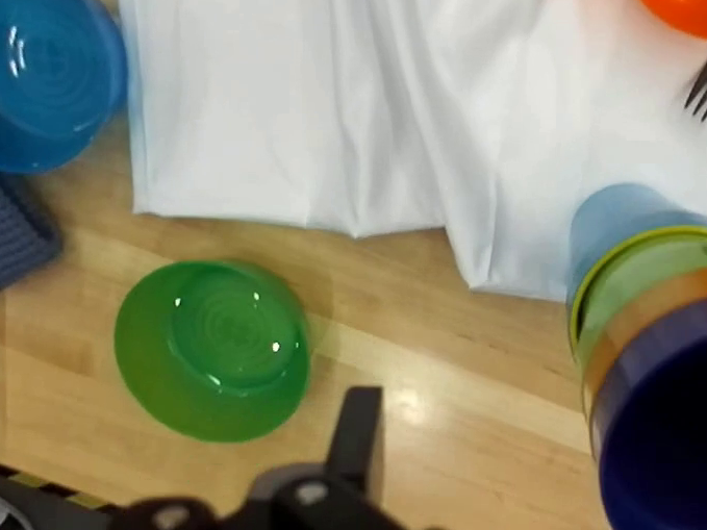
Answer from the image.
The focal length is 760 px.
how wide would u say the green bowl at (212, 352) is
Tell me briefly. Best guess: 116 millimetres.
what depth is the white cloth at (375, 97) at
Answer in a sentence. The camera is 417 millimetres from the white cloth at (375, 97).
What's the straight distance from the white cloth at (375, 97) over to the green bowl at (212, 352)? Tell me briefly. Somewhere around 203 millimetres.
